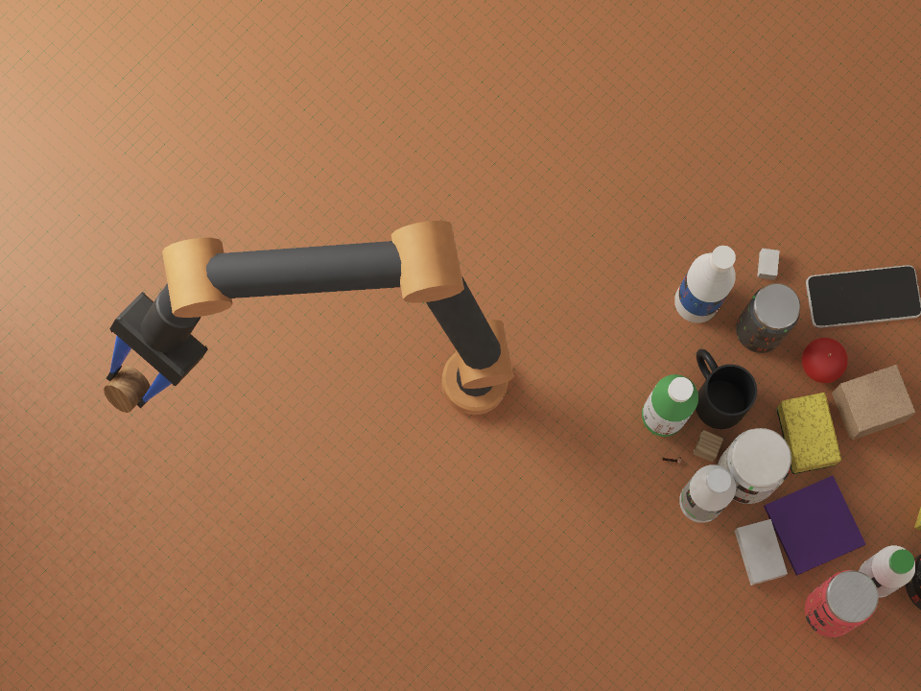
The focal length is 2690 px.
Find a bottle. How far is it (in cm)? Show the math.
Pixel: (889, 569)
Opposite edges: (878, 552), (902, 585)
Span in the image = √((902 − 878)² + (585 − 552)²) = 41 px
Actual span ≈ 5.2 cm
Depth = focal length × actual span ÷ span in the image = 2690 × 5.2 ÷ 41 = 341.2 cm
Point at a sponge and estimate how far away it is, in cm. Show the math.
Pixel: (809, 433)
Opposite edges: (800, 397), (817, 468)
Span in the image = √((817 − 800)² + (468 − 397)²) = 73 px
Actual span ≈ 9.6 cm
Depth = focal length × actual span ÷ span in the image = 2690 × 9.6 ÷ 73 = 353.8 cm
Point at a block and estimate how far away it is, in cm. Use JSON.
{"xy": [767, 264], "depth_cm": 357.9}
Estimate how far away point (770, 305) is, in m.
3.445
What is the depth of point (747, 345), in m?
3.556
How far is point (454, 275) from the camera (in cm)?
283.4
